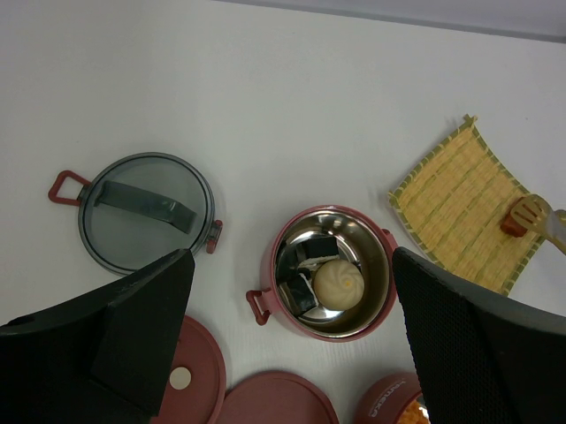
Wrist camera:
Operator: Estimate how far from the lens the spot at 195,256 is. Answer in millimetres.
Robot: 395 millimetres
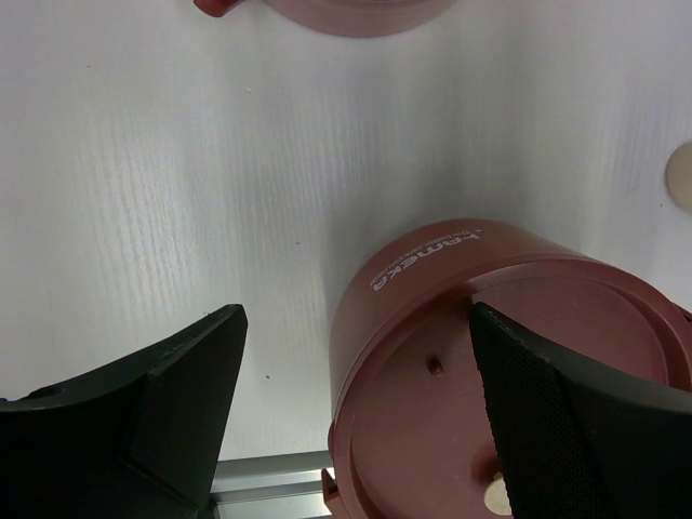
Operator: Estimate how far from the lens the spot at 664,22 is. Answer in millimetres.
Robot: 213 millimetres
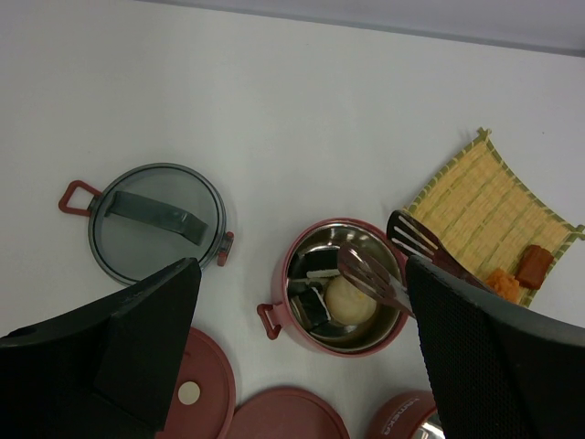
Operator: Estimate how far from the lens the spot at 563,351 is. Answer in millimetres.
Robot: 59 millimetres
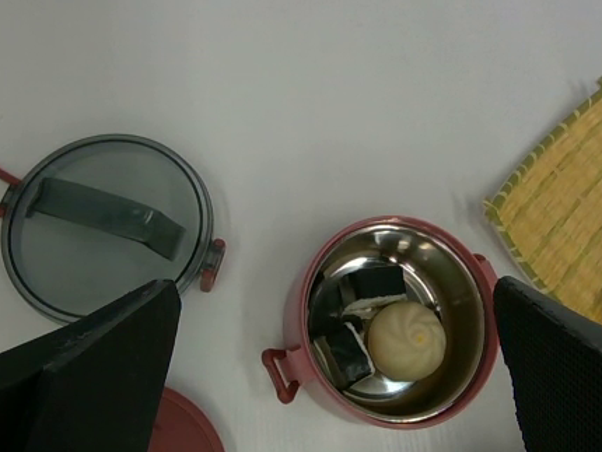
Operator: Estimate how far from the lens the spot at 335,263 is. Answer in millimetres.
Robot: 403 millimetres
